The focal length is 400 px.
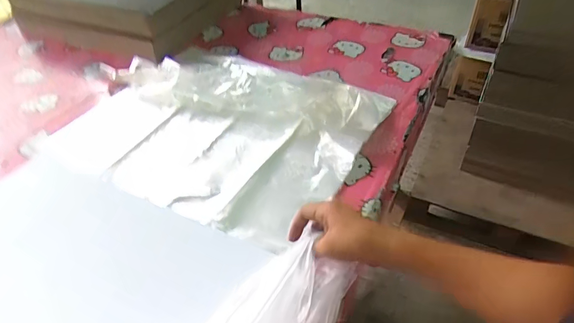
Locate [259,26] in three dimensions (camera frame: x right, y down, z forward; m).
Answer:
(-0.076, -0.378, 1.105)

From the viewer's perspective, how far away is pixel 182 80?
0.812 m

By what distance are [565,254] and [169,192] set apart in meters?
1.310

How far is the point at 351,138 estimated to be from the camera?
0.659 meters

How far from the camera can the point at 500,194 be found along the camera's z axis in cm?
146.9

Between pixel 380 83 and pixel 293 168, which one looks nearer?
pixel 293 168

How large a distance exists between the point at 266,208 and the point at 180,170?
178 mm

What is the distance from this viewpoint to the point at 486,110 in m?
1.387

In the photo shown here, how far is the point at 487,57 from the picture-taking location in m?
1.820

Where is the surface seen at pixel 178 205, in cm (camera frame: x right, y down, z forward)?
(-16.8, 6.9, 61.4)

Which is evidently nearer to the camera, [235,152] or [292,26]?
[235,152]

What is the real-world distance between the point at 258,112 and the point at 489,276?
1.609 feet

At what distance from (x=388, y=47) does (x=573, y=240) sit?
36.45 inches

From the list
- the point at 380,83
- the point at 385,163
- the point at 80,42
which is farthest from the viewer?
the point at 80,42

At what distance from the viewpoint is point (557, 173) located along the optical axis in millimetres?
1429

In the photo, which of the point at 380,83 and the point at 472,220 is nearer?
the point at 380,83

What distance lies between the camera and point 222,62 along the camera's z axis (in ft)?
3.049

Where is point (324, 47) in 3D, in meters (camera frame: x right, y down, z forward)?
(0.096, -0.298, 1.030)

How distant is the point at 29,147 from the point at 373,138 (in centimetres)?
63.1

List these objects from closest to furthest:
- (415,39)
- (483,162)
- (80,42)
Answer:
(415,39), (80,42), (483,162)

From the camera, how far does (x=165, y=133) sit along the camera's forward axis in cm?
76.5

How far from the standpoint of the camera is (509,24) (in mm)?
1126

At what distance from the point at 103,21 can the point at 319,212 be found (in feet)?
2.688
